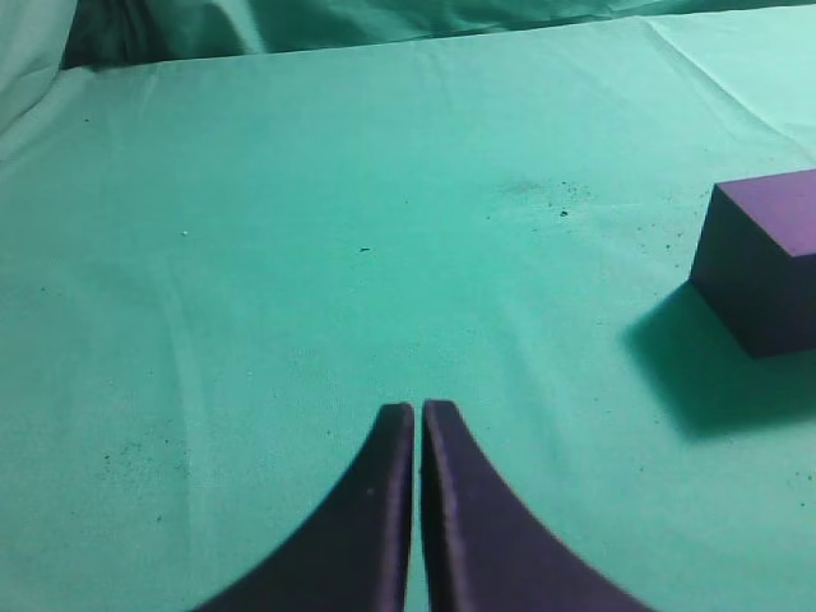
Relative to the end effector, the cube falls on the right.
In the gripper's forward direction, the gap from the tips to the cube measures 17.5 centimeters.
